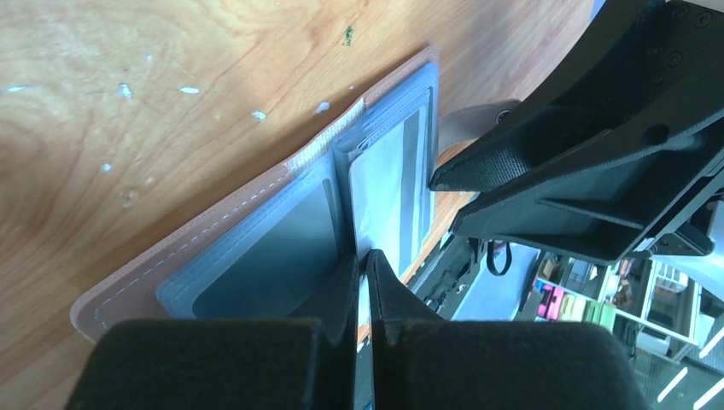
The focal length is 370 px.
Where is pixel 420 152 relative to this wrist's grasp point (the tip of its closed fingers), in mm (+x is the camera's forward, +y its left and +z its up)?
(15, -24, 44)

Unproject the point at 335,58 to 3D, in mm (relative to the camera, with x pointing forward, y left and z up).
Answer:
(122, 11, 50)

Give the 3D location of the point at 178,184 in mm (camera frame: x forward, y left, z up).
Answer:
(91, 47, 6)

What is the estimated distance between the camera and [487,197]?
156mm

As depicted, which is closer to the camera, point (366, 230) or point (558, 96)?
point (366, 230)

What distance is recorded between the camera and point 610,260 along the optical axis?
0.17 metres

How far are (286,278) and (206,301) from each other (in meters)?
0.03

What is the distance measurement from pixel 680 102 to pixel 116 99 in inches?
6.85

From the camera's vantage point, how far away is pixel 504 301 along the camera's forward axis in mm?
594

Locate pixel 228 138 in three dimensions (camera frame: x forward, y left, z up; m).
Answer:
(0.099, 0.038, 0.019)

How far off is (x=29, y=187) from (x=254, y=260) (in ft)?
0.17

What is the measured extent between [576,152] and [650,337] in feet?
14.90

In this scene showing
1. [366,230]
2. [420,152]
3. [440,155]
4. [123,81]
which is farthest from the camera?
[440,155]

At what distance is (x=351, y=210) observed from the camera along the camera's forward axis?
0.425 feet

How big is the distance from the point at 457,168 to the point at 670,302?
15.168 feet

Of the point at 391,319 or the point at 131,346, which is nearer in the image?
the point at 131,346

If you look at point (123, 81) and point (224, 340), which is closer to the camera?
point (224, 340)

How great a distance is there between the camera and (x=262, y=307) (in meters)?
0.11

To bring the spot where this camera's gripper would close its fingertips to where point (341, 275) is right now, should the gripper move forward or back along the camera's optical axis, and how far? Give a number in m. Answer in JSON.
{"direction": "back", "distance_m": 0.038}

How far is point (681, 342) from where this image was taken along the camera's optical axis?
11.359 feet

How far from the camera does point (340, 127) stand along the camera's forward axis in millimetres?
126

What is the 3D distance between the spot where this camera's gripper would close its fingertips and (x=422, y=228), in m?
0.05

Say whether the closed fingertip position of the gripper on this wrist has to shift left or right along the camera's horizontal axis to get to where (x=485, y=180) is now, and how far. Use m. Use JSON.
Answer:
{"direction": "right", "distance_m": 0.061}

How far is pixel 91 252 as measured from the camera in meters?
0.08

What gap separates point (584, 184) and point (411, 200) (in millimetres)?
72

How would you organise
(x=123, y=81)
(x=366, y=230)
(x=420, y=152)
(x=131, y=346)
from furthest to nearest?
(x=420, y=152) > (x=366, y=230) > (x=123, y=81) > (x=131, y=346)

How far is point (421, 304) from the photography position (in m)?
0.09
